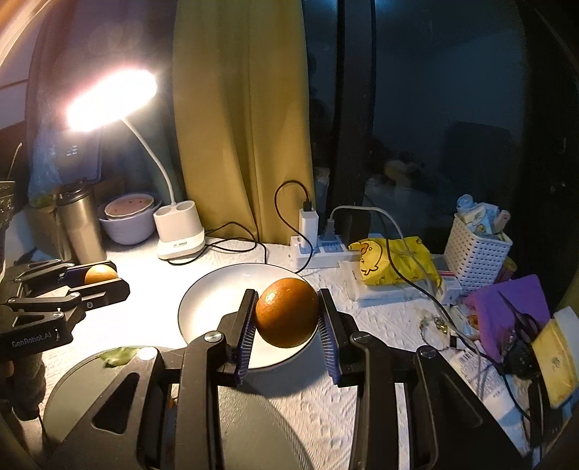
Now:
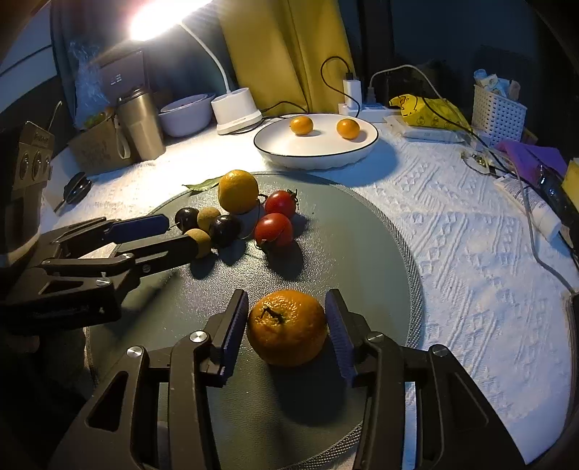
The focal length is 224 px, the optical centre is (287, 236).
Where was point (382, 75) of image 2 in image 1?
[345, 210]
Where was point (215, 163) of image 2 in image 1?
[143, 312]
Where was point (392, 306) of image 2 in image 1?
out of view
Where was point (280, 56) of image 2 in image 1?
[231, 173]
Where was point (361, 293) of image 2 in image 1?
out of view
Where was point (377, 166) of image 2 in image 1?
[311, 361]
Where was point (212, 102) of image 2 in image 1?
[155, 215]
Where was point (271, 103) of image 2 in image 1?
[219, 223]
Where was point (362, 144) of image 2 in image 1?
hidden
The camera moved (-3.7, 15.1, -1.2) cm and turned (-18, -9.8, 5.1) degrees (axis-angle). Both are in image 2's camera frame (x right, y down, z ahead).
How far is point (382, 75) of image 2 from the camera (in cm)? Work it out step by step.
Match in image 1: (345, 210)
Lens distortion: too large to triangulate
Estimated depth ≈ 32.0 cm
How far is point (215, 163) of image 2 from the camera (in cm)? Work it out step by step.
Match in image 1: (143, 312)
Lens distortion: too large to triangulate
Estimated depth ≈ 32.7 cm
